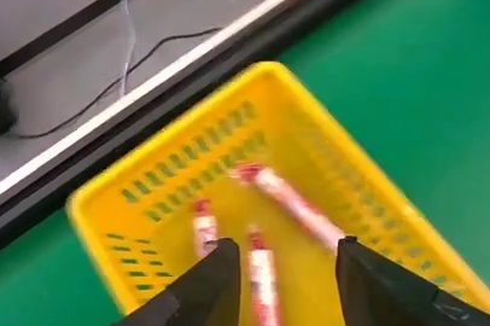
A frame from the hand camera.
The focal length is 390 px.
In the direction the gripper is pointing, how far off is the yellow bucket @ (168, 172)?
8.2 centimeters
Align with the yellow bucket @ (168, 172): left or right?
left
